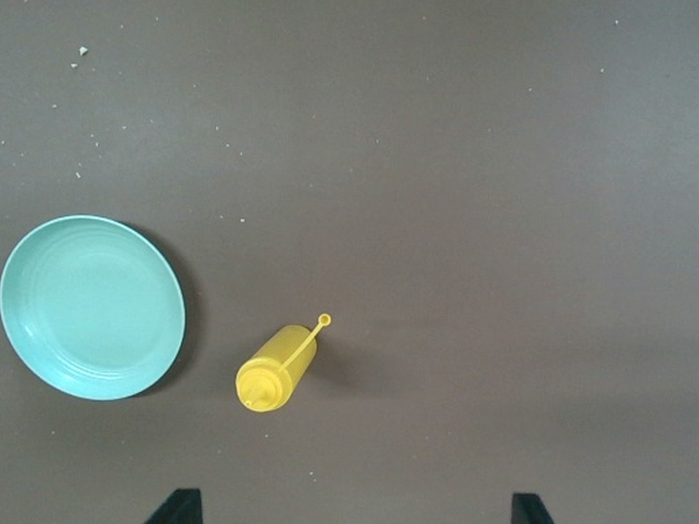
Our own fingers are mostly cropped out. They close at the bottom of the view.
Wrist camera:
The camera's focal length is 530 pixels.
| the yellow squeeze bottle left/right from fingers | Left by 9.1 cm. |
